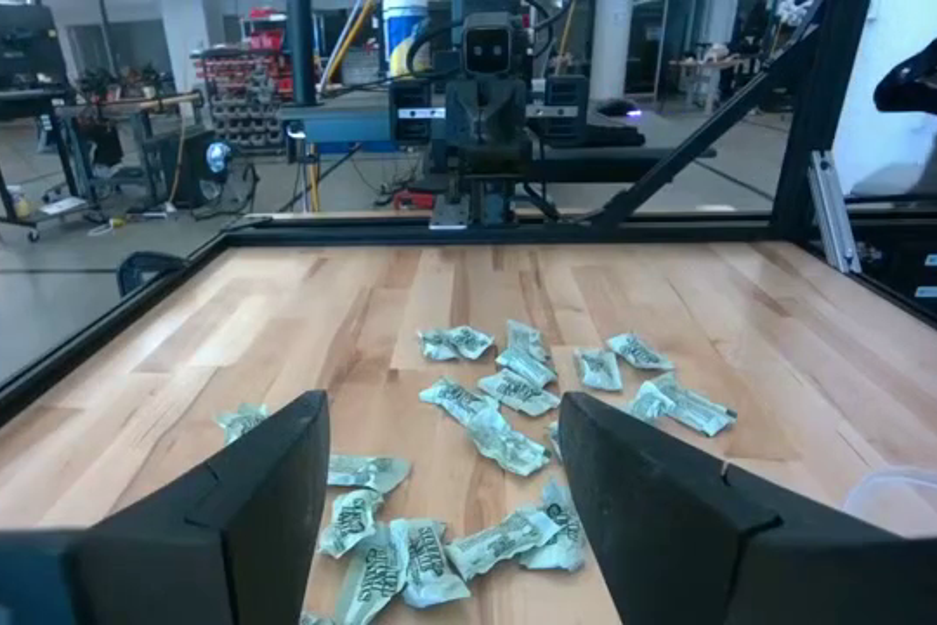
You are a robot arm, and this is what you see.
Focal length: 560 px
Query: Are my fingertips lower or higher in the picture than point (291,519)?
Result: In the picture, the fingertips appear higher than point (291,519).
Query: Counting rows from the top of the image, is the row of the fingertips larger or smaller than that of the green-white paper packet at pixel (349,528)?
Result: The row number is smaller for the fingertips.
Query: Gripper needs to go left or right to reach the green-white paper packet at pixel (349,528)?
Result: My answer: left.
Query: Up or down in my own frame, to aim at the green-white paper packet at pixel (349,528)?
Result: That's a move down.
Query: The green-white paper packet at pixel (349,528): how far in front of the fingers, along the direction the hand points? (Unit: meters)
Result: Still 0.124 metres.
